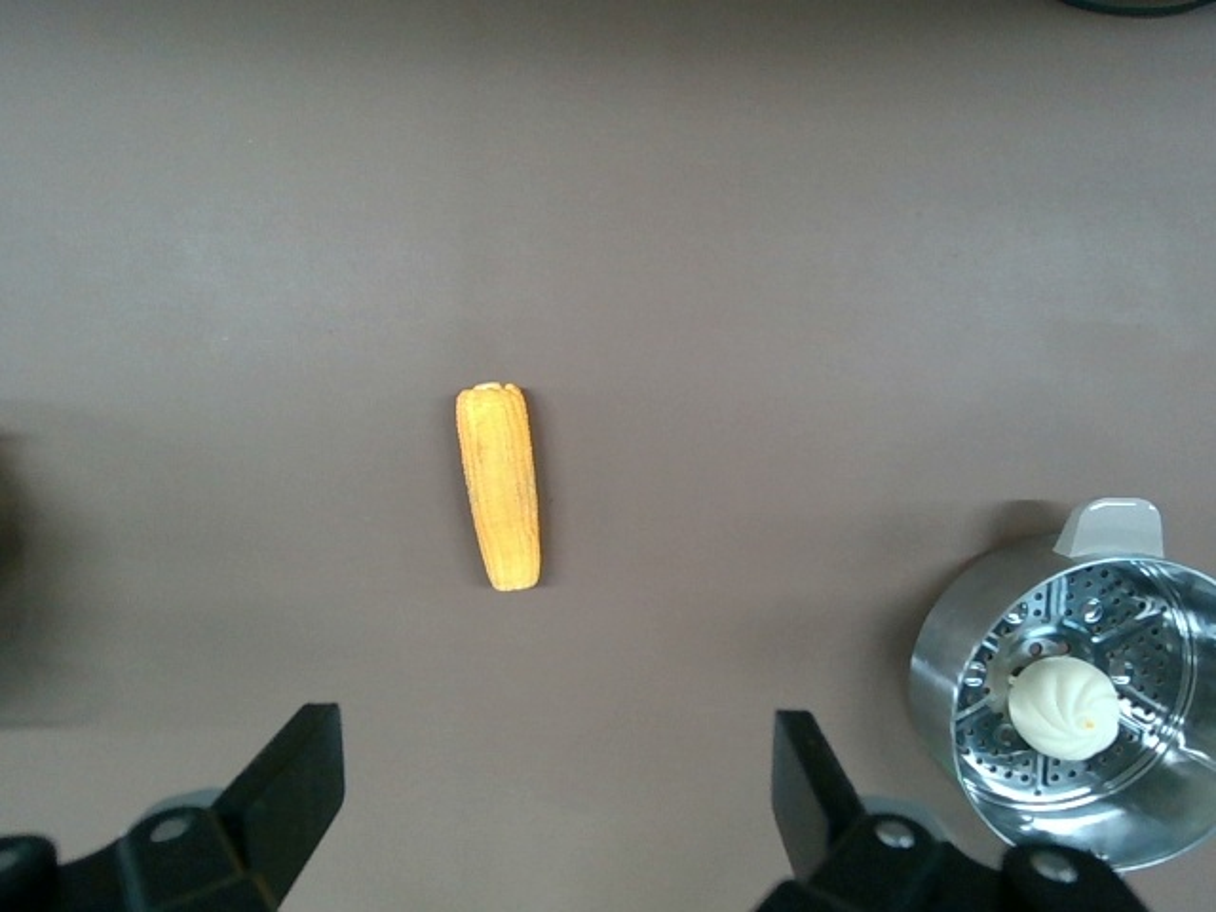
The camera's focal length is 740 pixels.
> From end to end, how long is the corn near x=491, y=409?
A) 0.304 meters
B) 0.155 meters
B)
> Does a 0.023 meters opening suffice to grasp the corn near x=491, y=409 across its width?
A) Yes
B) No
B)
> Distance between the perforated steel steamer near x=1095, y=597 and the corn near x=491, y=409 please
A) 0.504 meters
B) 1.030 meters
A)
